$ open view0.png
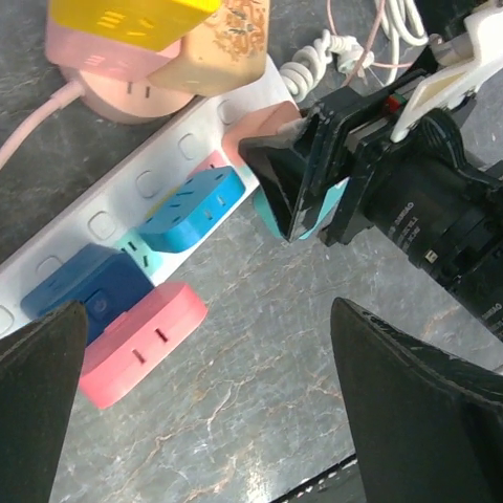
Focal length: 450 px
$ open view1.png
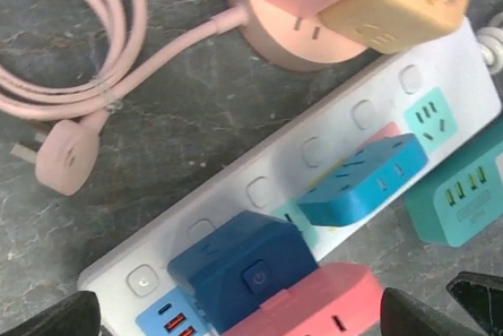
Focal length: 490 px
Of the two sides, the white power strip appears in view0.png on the left.
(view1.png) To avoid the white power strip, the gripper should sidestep left.
